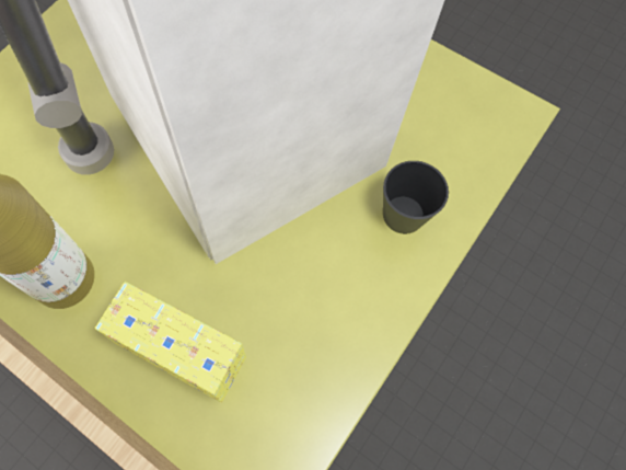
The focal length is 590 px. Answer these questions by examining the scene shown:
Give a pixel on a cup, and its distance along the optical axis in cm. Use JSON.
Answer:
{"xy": [413, 195], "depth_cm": 86.1}

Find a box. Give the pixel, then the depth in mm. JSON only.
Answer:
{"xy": [173, 341], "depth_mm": 685}

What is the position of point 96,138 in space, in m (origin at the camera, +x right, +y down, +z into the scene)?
(-0.316, -0.141, 0.839)

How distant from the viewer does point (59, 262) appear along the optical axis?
26.90 inches

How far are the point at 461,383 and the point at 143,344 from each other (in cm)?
119.1

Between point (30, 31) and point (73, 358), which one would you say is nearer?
point (30, 31)

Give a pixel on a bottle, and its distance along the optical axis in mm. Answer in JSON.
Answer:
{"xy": [13, 236], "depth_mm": 576}

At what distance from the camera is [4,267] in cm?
61.8

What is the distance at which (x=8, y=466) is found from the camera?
1524mm

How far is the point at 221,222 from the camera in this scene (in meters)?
0.712

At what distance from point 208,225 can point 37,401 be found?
1190mm

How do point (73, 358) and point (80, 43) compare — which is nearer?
point (73, 358)

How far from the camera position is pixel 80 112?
2.396ft

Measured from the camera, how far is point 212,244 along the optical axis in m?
0.755

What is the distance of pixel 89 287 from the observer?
31.11 inches

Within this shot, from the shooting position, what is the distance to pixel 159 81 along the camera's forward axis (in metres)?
0.426

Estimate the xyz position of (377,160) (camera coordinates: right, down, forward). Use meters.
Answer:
(0.090, -0.106, 0.846)

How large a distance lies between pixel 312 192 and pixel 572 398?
1.225 metres

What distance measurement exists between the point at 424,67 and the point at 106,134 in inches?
20.01
